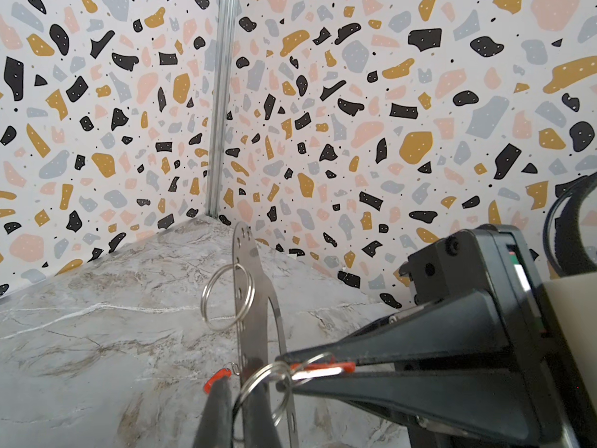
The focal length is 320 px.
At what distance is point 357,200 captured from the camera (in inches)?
30.77

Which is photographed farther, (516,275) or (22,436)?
(22,436)

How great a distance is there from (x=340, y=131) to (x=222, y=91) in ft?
1.09

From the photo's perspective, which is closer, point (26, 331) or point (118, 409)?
point (118, 409)

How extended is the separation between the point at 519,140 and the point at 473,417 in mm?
644

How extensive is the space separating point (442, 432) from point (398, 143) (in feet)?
2.06

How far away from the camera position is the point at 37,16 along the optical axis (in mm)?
435

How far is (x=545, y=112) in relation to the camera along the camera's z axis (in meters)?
0.62

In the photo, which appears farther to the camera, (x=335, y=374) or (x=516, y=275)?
(x=516, y=275)

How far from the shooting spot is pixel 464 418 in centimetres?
11.9

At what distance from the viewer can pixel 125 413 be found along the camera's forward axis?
1.273 feet

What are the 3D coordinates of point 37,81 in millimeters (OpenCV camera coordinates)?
(-433, -222, 462)

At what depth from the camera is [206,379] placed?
0.46 m

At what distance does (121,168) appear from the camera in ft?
2.14

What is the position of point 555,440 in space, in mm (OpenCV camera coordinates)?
(81, 65, 122)

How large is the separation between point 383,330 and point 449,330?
0.02m

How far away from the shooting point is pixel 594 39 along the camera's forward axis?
57.4 centimetres
